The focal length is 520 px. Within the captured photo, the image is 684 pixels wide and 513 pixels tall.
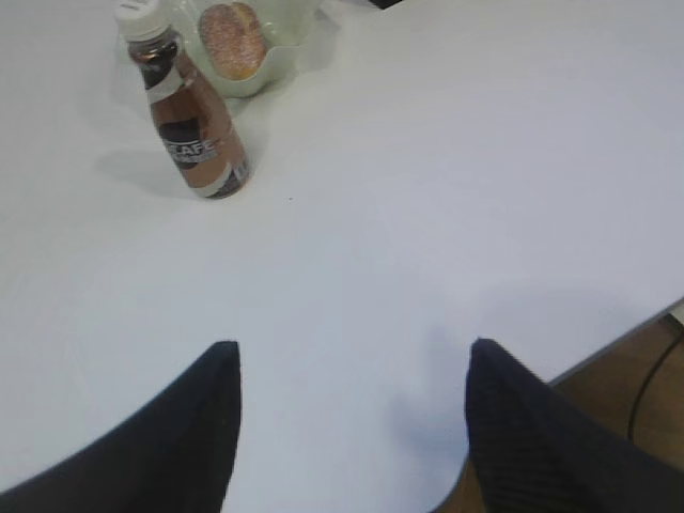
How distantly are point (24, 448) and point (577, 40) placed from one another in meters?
0.579

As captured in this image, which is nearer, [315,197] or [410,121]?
[315,197]

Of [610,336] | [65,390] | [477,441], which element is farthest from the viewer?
[65,390]

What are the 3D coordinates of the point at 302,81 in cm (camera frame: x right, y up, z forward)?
(-4.2, 16.3, 54.4)

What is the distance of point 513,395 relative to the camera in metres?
0.091

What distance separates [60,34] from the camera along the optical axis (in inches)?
26.48

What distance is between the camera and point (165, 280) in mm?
418

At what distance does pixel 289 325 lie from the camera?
37.8 centimetres

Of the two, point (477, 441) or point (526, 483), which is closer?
point (526, 483)

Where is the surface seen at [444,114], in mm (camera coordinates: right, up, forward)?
(93, 114, 483)

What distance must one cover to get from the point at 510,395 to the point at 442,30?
537mm

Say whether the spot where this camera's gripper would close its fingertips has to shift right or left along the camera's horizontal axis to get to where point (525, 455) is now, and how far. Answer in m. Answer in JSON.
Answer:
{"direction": "right", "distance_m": 0.027}

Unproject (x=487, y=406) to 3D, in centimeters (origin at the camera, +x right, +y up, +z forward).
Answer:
(2.8, -3.2, 10.2)

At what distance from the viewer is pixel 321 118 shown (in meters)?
0.506

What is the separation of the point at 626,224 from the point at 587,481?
0.367 metres

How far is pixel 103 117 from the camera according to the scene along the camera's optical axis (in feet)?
1.828

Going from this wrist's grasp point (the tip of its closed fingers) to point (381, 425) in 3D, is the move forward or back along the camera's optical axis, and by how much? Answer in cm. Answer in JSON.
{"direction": "forward", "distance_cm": 20.7}

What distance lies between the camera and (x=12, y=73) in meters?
0.635

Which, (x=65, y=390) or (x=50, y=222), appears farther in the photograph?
(x=50, y=222)

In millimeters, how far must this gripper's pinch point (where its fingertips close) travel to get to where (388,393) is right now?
230

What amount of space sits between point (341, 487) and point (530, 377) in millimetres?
246

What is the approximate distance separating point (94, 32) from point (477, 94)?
1.589 ft

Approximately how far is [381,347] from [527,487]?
0.275m

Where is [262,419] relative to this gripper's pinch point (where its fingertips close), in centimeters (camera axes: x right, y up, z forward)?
(-5.4, -8.5, 22.0)

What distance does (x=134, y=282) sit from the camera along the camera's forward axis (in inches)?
16.59

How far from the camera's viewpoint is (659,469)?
70 millimetres

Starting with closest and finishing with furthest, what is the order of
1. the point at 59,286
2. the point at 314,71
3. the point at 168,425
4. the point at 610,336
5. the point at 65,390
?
1. the point at 168,425
2. the point at 610,336
3. the point at 65,390
4. the point at 59,286
5. the point at 314,71
